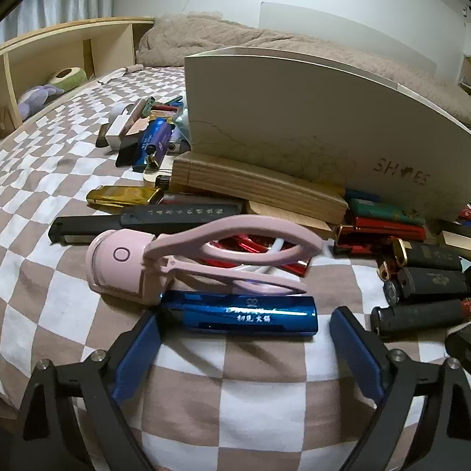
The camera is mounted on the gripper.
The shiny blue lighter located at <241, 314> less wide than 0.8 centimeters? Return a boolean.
false
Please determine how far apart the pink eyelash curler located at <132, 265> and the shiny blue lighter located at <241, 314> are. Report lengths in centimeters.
5.6
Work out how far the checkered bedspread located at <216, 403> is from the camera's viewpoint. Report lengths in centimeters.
8.4
